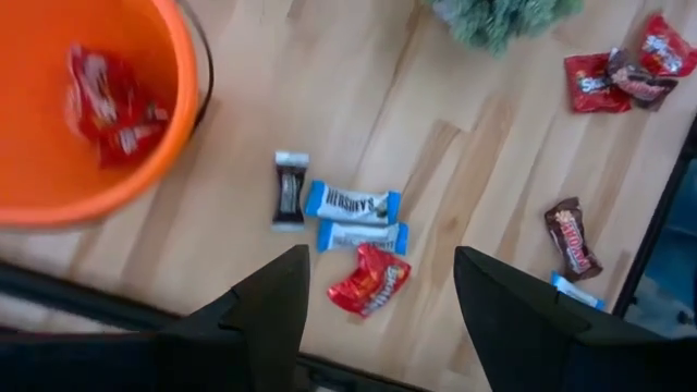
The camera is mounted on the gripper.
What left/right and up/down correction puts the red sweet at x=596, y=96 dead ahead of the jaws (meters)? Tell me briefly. It needs 0.268 meters right and 0.030 meters up.
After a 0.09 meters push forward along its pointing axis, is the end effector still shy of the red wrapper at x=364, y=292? Yep
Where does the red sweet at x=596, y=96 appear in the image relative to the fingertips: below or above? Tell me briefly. The red sweet at x=596, y=96 appears above the fingertips in the image.
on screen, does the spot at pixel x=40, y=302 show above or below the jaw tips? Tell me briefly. The spot at pixel x=40, y=302 appears below the jaw tips in the image.
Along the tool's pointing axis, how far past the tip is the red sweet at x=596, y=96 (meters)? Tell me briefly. It's 0.320 meters.
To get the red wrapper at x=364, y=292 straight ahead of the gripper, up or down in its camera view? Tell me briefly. It has to go down to point at the red wrapper at x=364, y=292.
